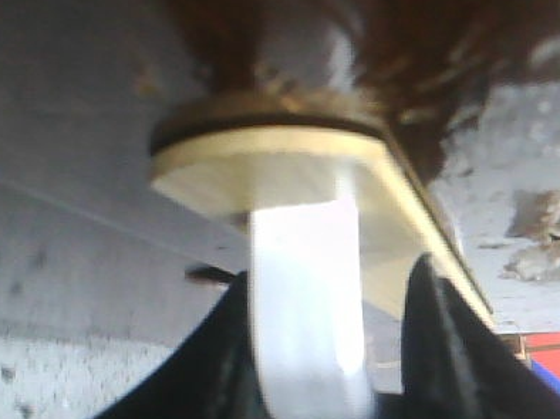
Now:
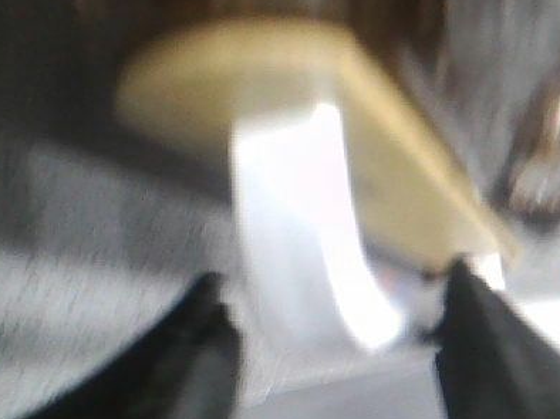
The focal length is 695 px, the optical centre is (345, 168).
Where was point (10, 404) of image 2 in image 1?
out of view
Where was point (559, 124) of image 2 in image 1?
moved
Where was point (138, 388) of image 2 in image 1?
on the gripper
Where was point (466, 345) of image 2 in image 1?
on the gripper
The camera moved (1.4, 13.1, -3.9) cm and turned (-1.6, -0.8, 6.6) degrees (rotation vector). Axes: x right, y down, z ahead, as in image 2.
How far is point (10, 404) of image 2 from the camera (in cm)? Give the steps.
In image 1: out of view, so can't triangulate
Estimated depth ≈ 22.5 cm
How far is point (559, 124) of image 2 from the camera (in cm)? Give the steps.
In image 1: it moved, so can't triangulate
Estimated depth ≈ 12.2 cm
